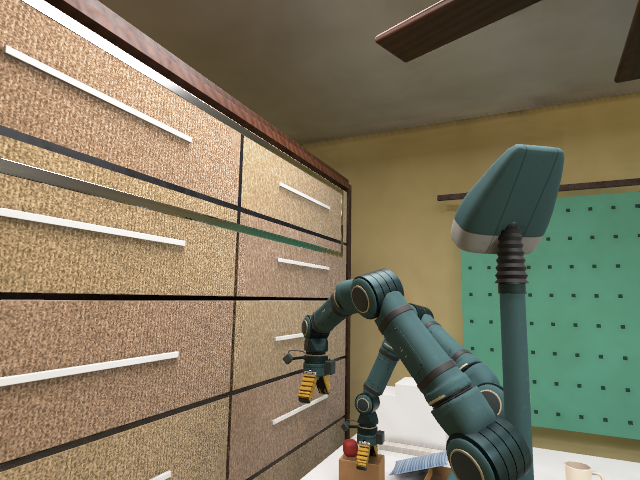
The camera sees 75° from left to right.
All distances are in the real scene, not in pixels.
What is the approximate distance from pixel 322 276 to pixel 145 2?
61.56 inches

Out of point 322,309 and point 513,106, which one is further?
point 513,106

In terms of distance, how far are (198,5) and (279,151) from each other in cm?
88.7

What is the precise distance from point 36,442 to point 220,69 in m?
2.260

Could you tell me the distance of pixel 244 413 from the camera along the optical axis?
1475 mm

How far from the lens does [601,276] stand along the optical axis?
8.479 ft

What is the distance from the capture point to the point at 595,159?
281.5cm

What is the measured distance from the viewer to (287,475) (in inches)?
67.84

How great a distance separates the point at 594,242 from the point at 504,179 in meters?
2.198

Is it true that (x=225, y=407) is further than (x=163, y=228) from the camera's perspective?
Yes

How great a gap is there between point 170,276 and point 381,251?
2.359 meters

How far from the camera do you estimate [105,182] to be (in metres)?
1.011

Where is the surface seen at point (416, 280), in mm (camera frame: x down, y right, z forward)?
(310, 738, 3214)

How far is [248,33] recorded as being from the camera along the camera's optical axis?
221.8 centimetres

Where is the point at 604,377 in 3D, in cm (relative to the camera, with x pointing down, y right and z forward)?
(82.2, 170.1, 251.2)

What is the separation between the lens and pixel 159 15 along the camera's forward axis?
208.8 cm

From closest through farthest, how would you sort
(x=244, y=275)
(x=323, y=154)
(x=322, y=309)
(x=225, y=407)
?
1. (x=322, y=309)
2. (x=225, y=407)
3. (x=244, y=275)
4. (x=323, y=154)

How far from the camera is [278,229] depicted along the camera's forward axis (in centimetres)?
174.1

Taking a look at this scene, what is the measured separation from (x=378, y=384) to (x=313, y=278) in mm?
727

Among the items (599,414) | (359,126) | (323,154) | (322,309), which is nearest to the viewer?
(322,309)

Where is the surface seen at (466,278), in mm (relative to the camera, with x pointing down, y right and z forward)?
(267, 1017, 2916)

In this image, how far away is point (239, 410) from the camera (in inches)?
57.09

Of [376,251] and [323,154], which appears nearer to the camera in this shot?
[376,251]
